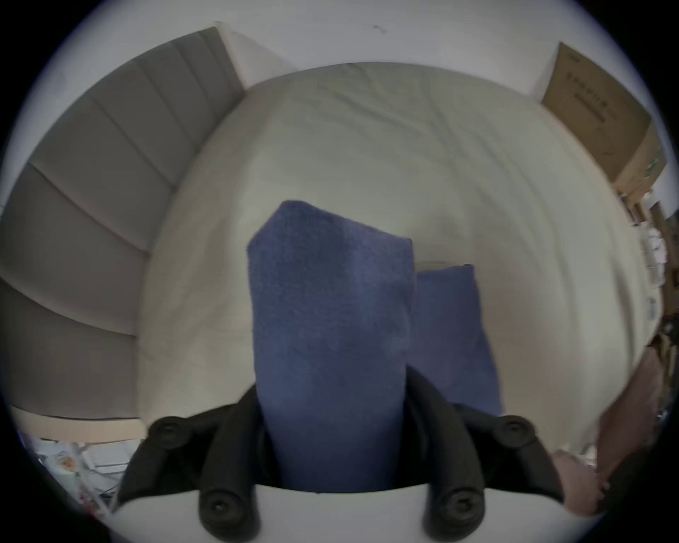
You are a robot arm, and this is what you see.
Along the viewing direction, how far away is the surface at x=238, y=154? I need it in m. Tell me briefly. The camera is separated from the surface at x=238, y=154 by 0.334 m.
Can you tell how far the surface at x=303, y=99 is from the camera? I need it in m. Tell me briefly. The camera is separated from the surface at x=303, y=99 by 0.396 m.
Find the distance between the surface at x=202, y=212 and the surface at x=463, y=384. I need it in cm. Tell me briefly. Taking depth into account, the surface at x=202, y=212 and the surface at x=463, y=384 are 44.6 cm apart.
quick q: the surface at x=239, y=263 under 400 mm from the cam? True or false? true
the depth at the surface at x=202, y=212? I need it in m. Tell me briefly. The range from the camera to the surface at x=202, y=212 is 0.290 m.
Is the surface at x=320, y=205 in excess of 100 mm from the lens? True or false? true
